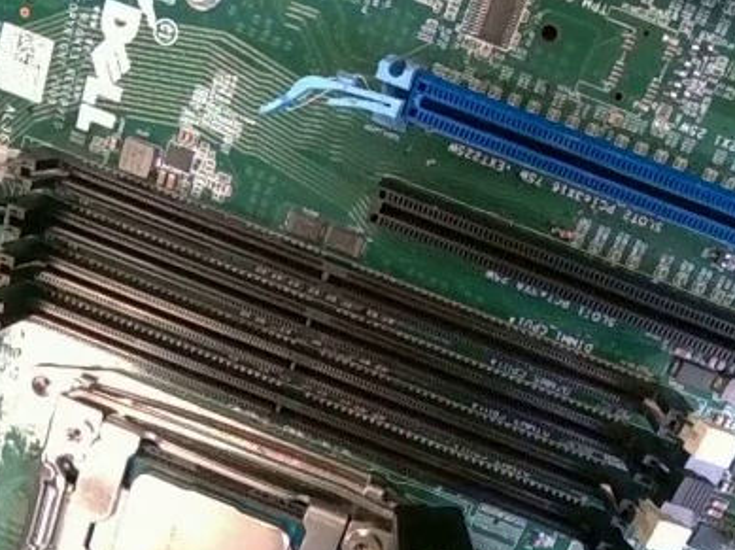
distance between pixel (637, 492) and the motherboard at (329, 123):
0.097 metres.
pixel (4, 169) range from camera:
0.145 metres.
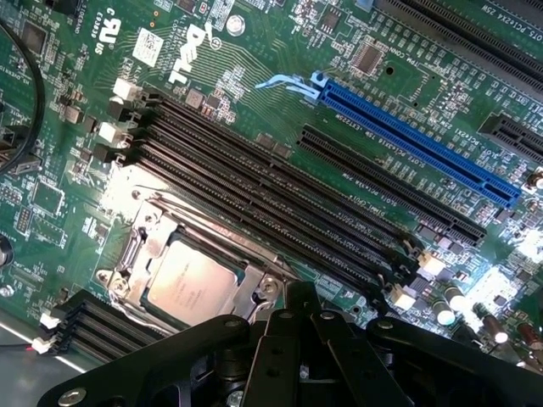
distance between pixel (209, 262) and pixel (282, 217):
0.044 metres.
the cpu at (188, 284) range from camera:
0.173 metres.
